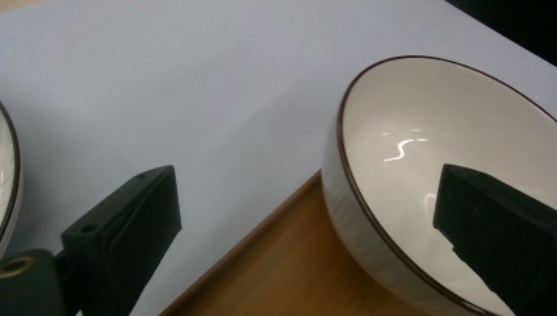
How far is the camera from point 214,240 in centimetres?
14.4

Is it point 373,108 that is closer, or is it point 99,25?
point 373,108

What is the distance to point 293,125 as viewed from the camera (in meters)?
0.189

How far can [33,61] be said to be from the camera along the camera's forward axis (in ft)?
0.572

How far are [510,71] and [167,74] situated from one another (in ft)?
0.995

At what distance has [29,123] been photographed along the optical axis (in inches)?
6.11

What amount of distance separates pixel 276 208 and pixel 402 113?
0.283ft

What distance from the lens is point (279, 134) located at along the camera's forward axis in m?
0.184

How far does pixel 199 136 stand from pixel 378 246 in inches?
4.78

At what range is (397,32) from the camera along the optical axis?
0.874 feet

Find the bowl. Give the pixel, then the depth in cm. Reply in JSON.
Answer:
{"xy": [406, 163], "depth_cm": 16.7}

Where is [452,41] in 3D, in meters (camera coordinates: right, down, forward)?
(0.169, -0.114, 0.276)

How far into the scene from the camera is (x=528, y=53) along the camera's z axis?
0.959 ft

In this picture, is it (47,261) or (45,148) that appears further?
(45,148)

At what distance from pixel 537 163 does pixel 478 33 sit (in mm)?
226

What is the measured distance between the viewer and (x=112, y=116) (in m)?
0.167

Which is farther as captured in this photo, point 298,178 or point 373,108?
point 298,178

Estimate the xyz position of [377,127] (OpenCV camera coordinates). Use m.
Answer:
(0.054, -0.017, 0.157)
